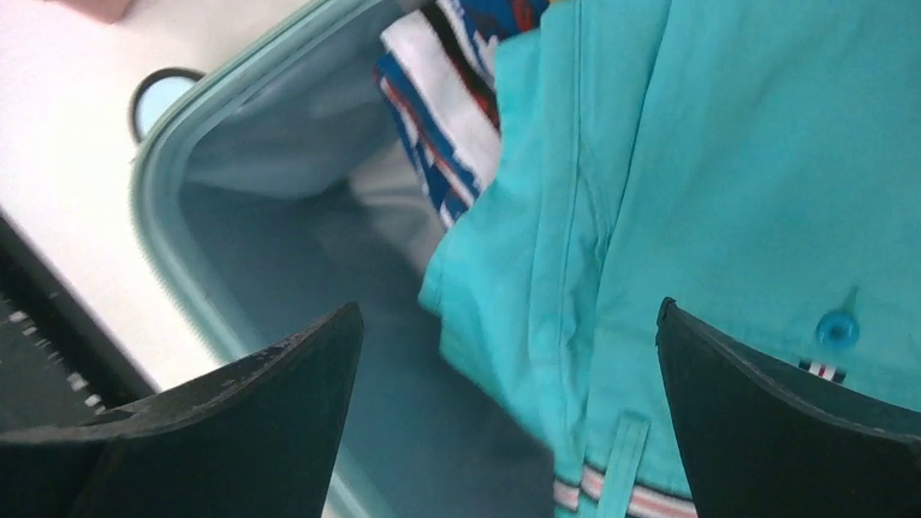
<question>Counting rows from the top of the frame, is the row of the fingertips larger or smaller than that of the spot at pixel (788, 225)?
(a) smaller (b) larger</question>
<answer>b</answer>
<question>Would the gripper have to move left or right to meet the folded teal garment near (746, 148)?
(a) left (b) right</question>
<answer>b</answer>
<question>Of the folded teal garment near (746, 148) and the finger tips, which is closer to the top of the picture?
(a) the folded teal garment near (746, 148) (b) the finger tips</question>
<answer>a</answer>
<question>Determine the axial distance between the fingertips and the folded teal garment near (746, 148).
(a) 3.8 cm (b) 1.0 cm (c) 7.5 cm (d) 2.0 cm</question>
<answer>c</answer>
